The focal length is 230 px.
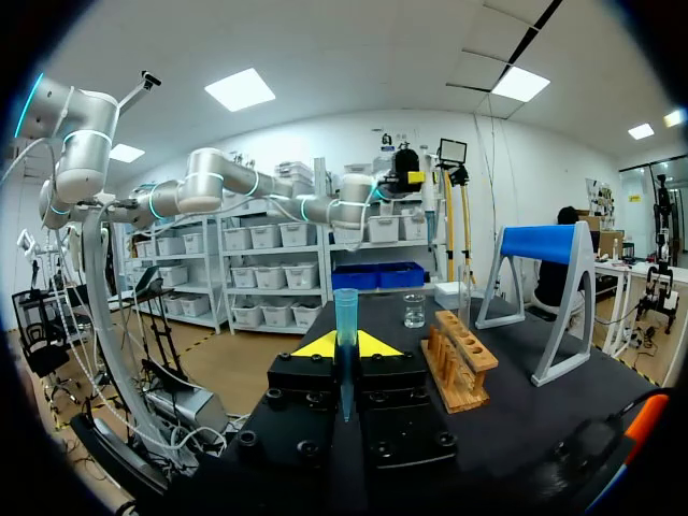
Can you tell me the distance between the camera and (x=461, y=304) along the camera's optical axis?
33.6 cm

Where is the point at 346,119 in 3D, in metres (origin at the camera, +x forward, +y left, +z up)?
(2.520, 0.021, 1.647)

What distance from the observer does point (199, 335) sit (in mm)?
2139

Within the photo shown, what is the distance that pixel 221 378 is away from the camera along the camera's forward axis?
1391 mm

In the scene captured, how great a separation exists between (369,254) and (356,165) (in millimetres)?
1008

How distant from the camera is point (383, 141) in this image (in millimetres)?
2494

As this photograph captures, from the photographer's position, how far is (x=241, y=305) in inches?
97.60

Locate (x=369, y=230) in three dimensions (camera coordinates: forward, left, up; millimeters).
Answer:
(2007, -185, 180)

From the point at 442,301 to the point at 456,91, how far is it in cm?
249.1

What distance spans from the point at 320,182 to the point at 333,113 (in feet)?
3.99

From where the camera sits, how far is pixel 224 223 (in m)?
2.61

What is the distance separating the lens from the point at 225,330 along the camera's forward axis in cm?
236.4

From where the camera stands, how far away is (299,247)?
215.1 centimetres

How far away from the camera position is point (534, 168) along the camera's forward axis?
7.502ft

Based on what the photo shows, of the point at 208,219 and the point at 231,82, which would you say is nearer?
the point at 231,82

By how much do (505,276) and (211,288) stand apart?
11.844ft

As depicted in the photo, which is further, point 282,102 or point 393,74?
point 282,102

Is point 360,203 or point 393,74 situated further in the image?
point 393,74

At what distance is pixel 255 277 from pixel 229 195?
952 mm

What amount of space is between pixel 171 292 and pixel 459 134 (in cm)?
465.3

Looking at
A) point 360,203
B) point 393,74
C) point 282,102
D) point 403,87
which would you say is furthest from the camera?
point 282,102

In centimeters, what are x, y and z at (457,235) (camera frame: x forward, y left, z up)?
(241.5, -126.4, 17.2)

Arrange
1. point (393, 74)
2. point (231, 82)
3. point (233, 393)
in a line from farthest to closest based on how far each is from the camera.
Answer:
point (393, 74), point (231, 82), point (233, 393)
